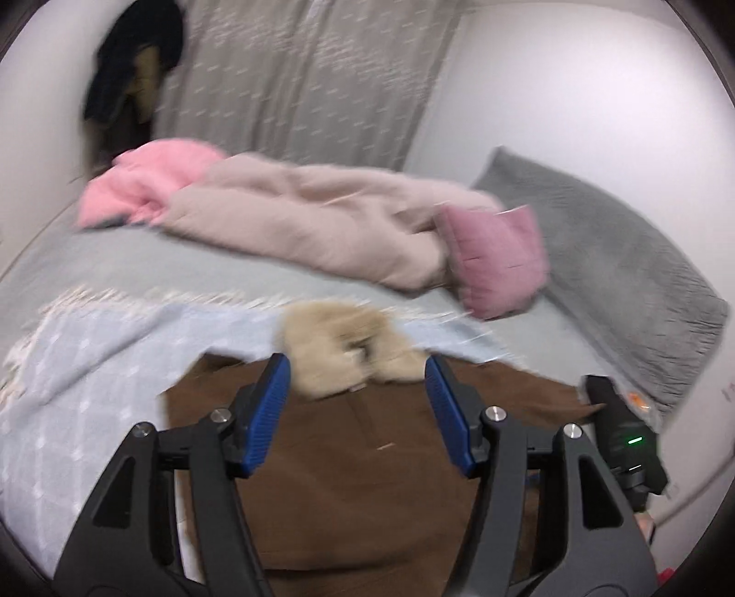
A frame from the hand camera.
front-most of the spot at pixel (335, 79), the spot at pixel (375, 407) = the spot at pixel (375, 407)
front-most of the spot at pixel (518, 186), the spot at pixel (591, 361) = the spot at pixel (591, 361)
front-most of the spot at pixel (161, 187), the spot at pixel (376, 152) = the spot at pixel (161, 187)
camera range to the spot at pixel (409, 101) = 6.1 ft
d(the spot at pixel (335, 79), the spot at pixel (409, 101)) = 2.1 ft
